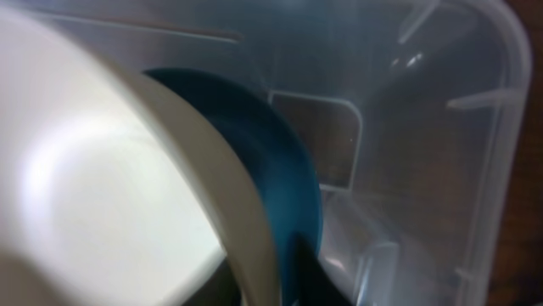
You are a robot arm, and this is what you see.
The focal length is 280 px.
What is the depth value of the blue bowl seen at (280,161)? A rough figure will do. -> 15cm
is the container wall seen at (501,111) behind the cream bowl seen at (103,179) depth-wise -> yes
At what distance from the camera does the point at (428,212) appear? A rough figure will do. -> 21cm
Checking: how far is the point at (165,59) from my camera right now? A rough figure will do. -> 23cm
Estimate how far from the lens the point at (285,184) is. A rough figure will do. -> 15cm
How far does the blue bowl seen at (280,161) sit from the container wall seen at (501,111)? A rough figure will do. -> 18cm
